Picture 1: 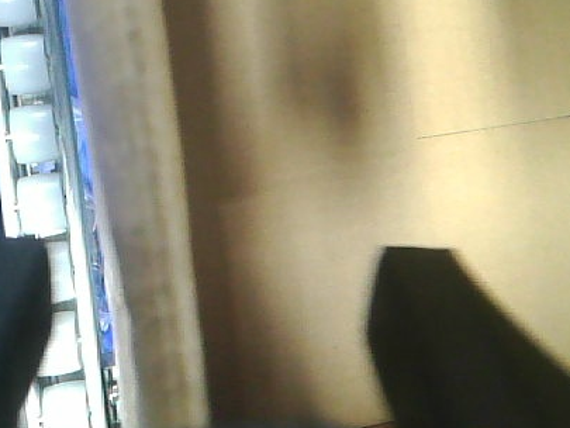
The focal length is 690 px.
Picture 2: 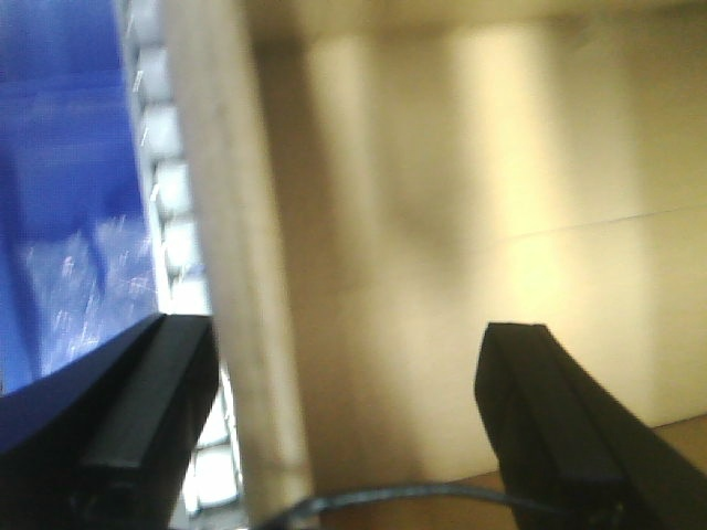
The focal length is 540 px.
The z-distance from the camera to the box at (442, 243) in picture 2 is 31.9 cm.
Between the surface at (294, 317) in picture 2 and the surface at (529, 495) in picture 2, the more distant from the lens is the surface at (294, 317) in picture 2.
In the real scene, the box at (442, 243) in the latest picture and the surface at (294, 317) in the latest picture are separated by 9.6 cm, point to point.
